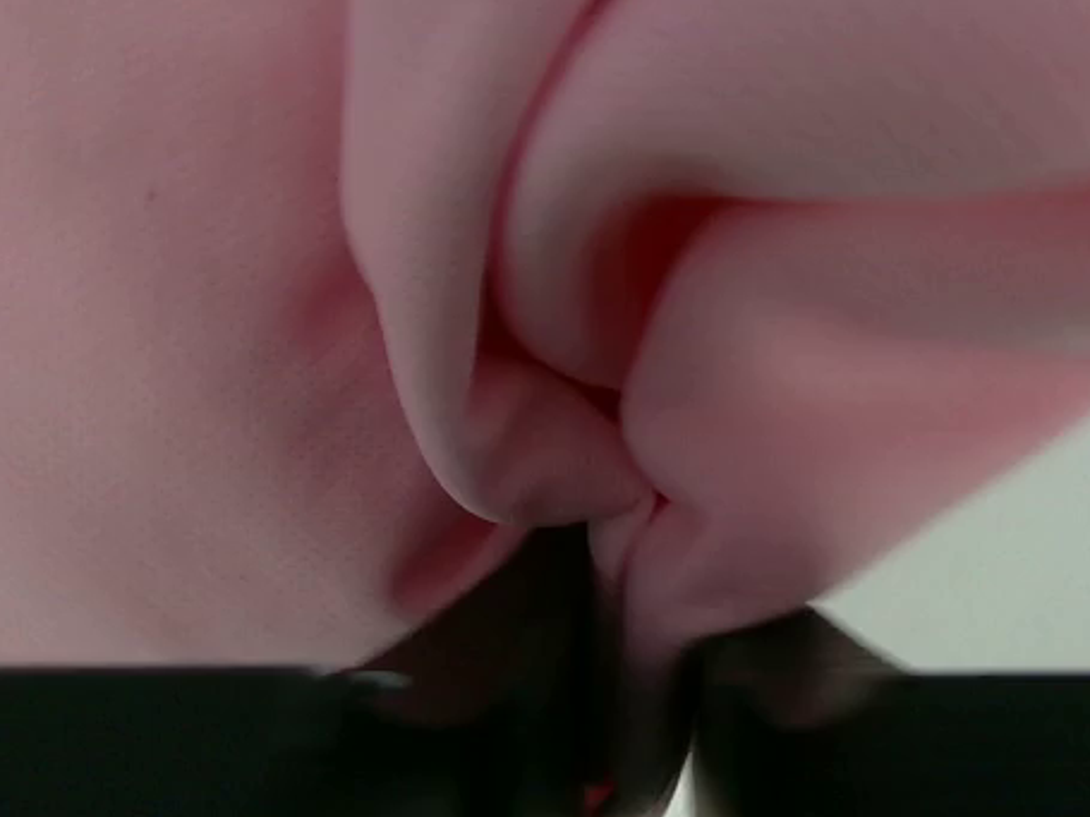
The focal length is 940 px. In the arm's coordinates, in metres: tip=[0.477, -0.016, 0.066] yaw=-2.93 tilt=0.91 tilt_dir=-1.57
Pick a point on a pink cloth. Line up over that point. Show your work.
Pink cloth: at (628, 80)
Where the gripper would land: (637, 501)
Offset right in the image ≈ -0.016 m
Offset up in the image ≈ 0.046 m
Image right, in the arm's axes = (cos(yaw), sin(yaw)) = (cos(-2.93), sin(-2.93)) = (-0.978, -0.210)
Image up, in the arm's axes = (-sin(yaw), cos(yaw)) = (0.210, -0.978)
Move = offset right · image right + offset up · image up = -0.016 · (-0.978, -0.210) + 0.046 · (0.210, -0.978) = (0.025, -0.042) m
Target = tip + move = (0.477, -0.016) + (0.025, -0.042) = (0.502, -0.058) m
Distance to move = √(0.025² + (-0.042)²) = 0.049 m
Lined up before moving (within 0.02 m)? 0.049 ≥ 0.02, so no
